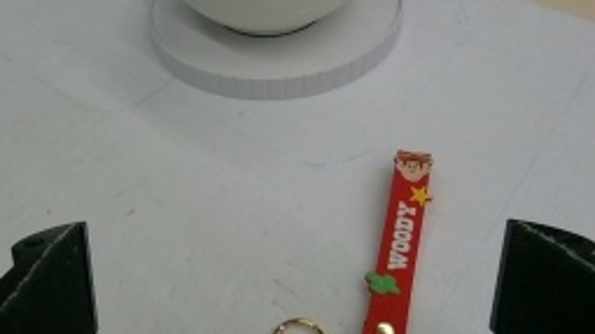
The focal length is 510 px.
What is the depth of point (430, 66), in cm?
30.1
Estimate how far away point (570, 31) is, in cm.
30.7
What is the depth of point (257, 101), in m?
0.297
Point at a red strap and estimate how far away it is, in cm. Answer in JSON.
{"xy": [390, 281], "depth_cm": 21.6}
